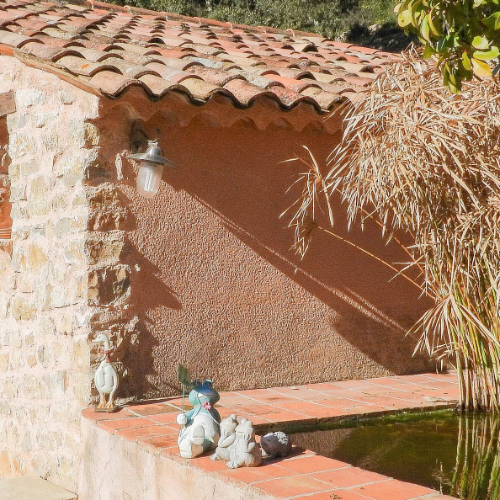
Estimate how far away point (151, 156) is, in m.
4.812
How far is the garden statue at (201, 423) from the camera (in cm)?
393.9
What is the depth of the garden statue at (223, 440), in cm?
383.8
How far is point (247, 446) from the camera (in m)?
3.779
